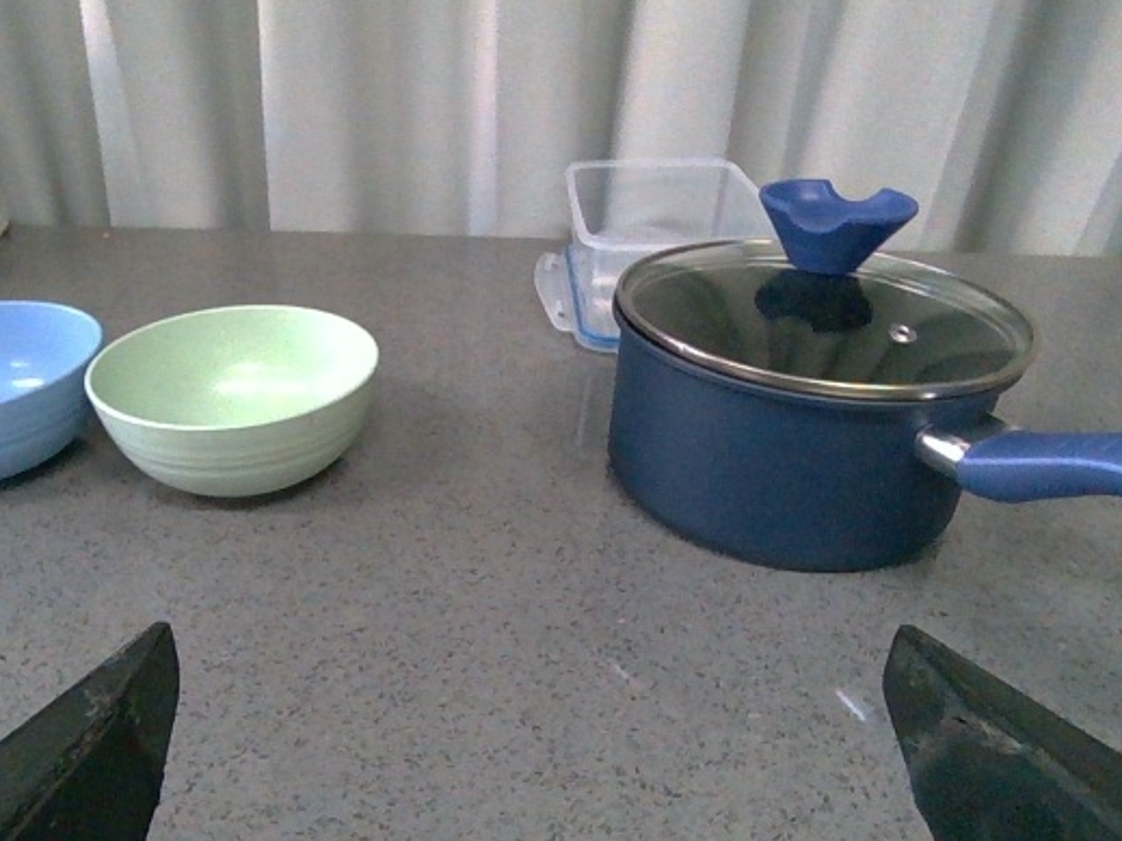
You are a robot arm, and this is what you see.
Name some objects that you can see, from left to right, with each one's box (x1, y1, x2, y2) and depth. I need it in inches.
- light green bowl: [84, 305, 378, 497]; 18.0 in
- clear plastic container: [536, 158, 774, 350]; 28.6 in

